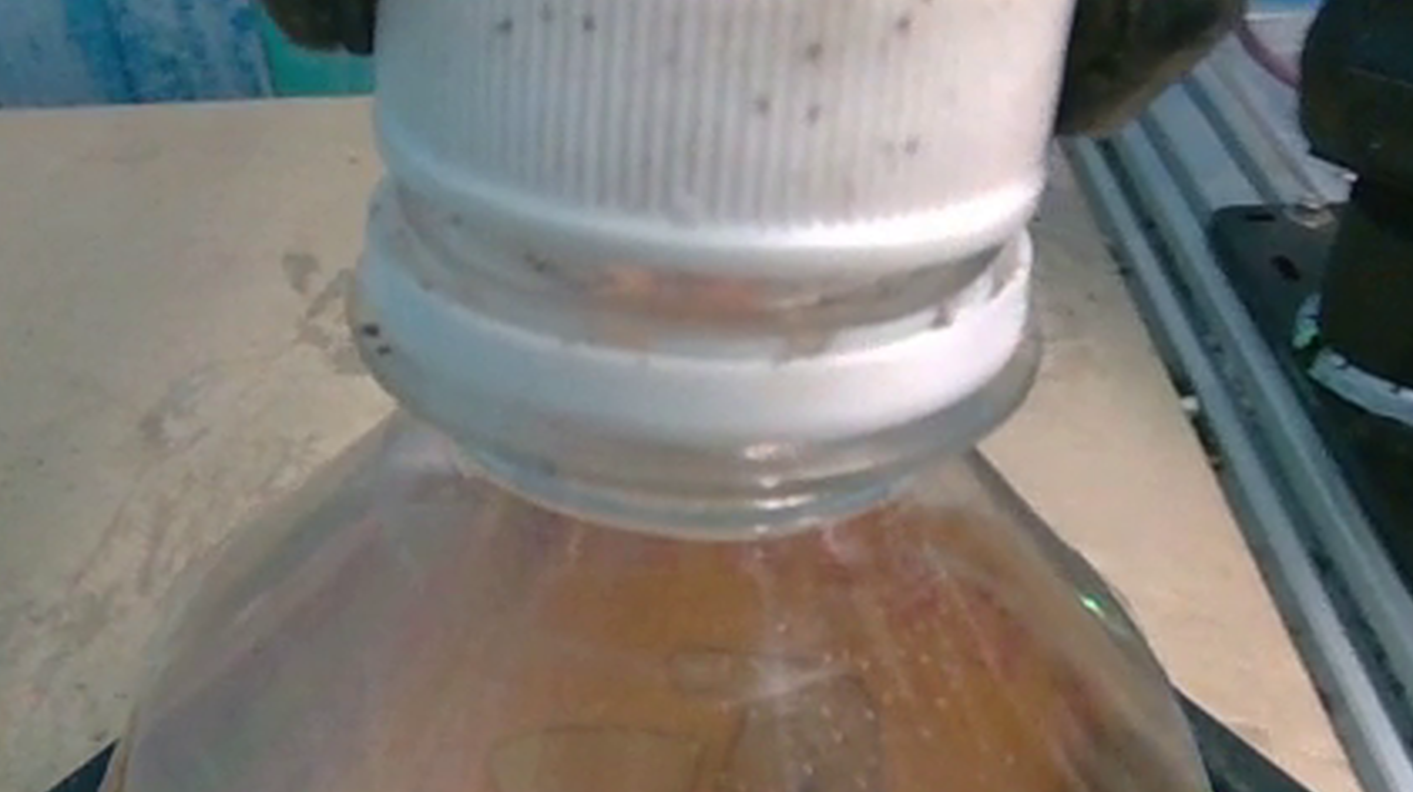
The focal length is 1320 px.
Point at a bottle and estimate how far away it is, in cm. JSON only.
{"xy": [656, 733], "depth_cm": 6.0}
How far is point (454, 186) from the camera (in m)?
0.05
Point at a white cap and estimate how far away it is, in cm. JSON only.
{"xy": [743, 45], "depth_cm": 4.4}
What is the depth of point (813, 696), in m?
0.06
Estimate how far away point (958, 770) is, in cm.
6.2
